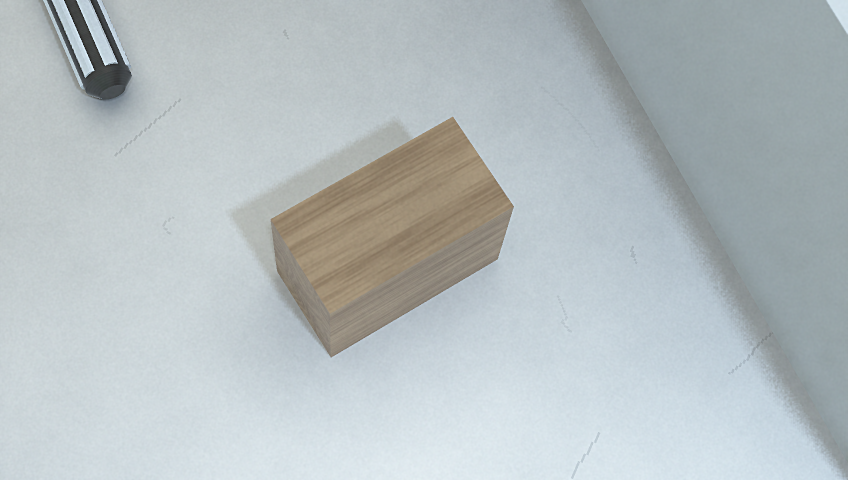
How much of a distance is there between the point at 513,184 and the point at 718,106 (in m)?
0.066

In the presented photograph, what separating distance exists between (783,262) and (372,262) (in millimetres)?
104

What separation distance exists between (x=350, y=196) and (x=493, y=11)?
9.3 cm

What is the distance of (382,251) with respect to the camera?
1.238ft

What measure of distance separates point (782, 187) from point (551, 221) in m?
0.073

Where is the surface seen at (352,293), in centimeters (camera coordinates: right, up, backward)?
(-1.7, -1.3, -37.3)

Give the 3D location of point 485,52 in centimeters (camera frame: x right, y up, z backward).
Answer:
(1.7, 5.3, -44.2)

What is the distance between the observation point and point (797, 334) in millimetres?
404

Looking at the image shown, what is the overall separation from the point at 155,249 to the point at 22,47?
71 millimetres

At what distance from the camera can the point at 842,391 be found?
1.288ft

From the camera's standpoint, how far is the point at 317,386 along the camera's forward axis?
0.408 meters

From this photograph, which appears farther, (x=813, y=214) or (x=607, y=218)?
(x=607, y=218)

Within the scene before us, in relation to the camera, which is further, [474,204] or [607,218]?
[607,218]

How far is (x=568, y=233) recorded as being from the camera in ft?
1.396

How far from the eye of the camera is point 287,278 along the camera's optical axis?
40.7 cm

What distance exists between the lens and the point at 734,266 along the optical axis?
0.425 meters

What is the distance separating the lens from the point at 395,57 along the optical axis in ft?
1.444

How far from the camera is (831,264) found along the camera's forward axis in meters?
0.367

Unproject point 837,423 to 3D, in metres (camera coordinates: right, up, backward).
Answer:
(0.107, -0.048, -0.404)

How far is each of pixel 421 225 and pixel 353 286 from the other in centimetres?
2.3
